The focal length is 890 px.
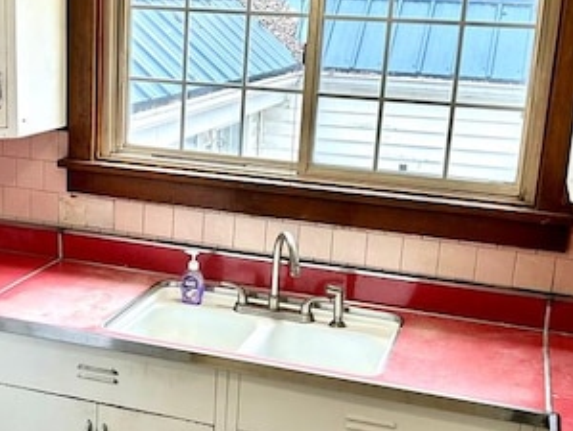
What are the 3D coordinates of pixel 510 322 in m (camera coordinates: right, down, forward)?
(0.62, 0.30, 2.53)

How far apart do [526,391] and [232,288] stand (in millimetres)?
908

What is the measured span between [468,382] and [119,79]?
140 centimetres

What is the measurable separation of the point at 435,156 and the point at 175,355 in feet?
3.13

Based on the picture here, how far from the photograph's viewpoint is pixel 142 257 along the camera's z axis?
9.14 ft

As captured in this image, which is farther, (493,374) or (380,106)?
(380,106)

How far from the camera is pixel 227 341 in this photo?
2581 millimetres

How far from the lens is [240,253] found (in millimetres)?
2698

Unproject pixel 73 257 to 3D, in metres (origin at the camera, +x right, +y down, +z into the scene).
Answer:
(-0.69, 0.14, 2.85)

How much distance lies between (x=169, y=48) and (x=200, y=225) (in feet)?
1.82

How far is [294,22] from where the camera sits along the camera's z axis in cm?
262

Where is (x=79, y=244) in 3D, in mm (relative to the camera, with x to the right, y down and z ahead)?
(-667, 93, 2833)

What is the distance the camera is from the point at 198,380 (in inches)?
87.9

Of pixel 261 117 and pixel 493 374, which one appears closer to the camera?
pixel 493 374

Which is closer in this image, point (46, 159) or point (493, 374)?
point (493, 374)

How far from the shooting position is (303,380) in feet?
7.04

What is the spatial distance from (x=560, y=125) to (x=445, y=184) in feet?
1.15

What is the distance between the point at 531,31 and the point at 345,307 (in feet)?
2.99

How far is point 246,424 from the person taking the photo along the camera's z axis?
223 centimetres

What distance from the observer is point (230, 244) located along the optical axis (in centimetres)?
272

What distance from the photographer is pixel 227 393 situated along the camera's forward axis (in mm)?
2223
